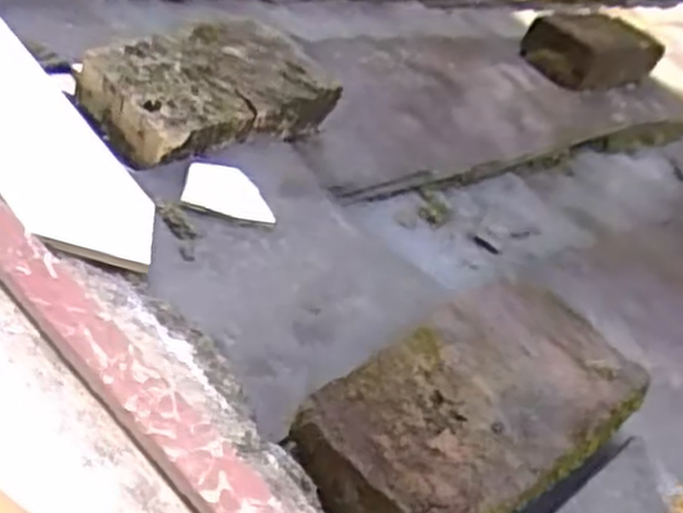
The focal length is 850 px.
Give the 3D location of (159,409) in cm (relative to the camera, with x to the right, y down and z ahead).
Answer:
(-9.9, 8.3, 44.5)

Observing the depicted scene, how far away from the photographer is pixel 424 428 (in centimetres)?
47.8

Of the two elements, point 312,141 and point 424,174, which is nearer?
point 312,141

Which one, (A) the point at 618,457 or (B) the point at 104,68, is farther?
(B) the point at 104,68

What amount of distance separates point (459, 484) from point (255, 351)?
16.7cm

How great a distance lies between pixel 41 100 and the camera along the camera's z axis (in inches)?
27.18

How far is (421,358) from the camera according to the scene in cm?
51.8

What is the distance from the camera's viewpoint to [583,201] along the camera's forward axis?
1.08m

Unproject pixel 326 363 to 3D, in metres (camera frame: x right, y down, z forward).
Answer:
(-0.012, 0.072, 0.574)

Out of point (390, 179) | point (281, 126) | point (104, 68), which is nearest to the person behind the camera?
point (104, 68)

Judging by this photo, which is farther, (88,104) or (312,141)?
(312,141)

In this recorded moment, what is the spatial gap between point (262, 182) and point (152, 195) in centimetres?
9.7

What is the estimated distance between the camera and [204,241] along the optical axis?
622mm

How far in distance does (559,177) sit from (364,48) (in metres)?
0.31

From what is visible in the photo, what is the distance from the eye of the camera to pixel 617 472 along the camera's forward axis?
0.55m

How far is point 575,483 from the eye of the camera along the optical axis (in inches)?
20.91

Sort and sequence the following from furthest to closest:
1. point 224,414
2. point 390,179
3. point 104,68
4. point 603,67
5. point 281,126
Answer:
1. point 603,67
2. point 390,179
3. point 281,126
4. point 104,68
5. point 224,414

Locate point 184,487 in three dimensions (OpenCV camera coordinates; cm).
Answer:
(-8.0, 11.7, 41.9)

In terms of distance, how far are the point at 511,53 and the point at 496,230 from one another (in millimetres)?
505

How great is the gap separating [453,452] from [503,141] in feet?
2.06

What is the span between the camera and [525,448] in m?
0.48

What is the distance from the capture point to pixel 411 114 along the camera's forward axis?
981mm

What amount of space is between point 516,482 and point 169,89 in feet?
1.32
